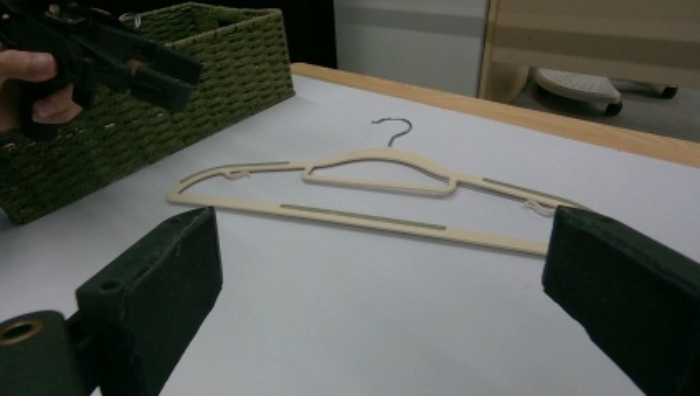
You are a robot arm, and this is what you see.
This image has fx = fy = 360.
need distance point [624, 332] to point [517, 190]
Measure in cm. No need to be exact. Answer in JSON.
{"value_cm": 27}
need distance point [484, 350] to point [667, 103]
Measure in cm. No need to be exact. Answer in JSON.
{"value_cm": 207}
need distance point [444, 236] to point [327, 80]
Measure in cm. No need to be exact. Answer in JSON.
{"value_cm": 46}
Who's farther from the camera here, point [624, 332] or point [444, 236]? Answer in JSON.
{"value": "point [444, 236]"}
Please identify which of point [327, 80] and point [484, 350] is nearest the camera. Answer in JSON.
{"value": "point [484, 350]"}
